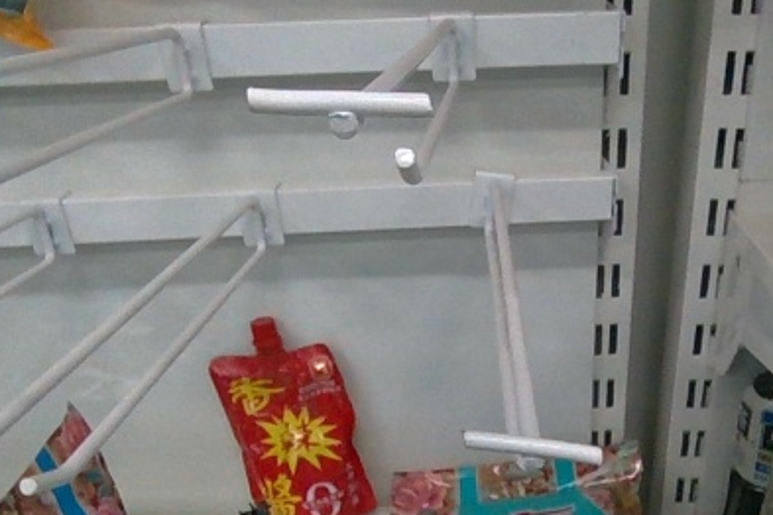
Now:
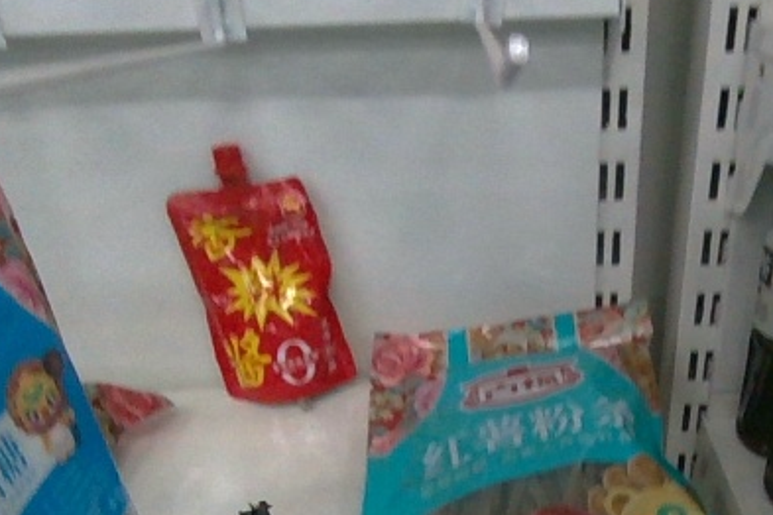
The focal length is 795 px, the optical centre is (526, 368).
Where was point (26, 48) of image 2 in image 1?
[91, 249]
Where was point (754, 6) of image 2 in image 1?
[732, 199]
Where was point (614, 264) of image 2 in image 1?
[608, 406]
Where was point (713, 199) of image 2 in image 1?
[696, 354]
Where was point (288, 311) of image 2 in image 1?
[316, 457]
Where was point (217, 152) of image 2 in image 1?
[255, 327]
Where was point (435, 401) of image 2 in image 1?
out of view
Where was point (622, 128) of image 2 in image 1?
[615, 296]
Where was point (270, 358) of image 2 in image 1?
[300, 498]
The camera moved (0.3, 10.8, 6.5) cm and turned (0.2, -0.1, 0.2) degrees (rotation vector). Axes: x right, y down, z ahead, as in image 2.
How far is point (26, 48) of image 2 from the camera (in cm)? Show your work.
Same point in image 1: (91, 249)
Lens distortion: small
Corrected for the turn = (91, 249) rotated by (-0.2, 0.1, -0.2) degrees = (93, 253)
Disparity in y = 253 − 48 = 205 px
Pixels from centre = 253 − 368 = -115 px
Depth = (focal length × move down − pixels from centre × move ahead) / disparity = (795 × 10.8 − (-115) × 6.5) / 205 = (8586 − (-747.5)) / 205 = 9333.5 / 205 = 45.5 cm
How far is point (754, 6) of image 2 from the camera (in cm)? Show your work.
Same point in image 1: (732, 199)
Lens distortion: small
Corrected for the turn = (732, 199) rotated by (-0.2, 0.1, -0.2) degrees = (733, 201)
Disparity in y = 201 − 6 = 195 px
Pixels from centre = 201 − 368 = -167 px
Depth = (focal length × move down − pixels from centre × move ahead) / disparity = (795 × 10.8 − (-167) × 6.5) / 195 = (8586 − (-1085.5)) / 195 = 9671.5 / 195 = 49.6 cm
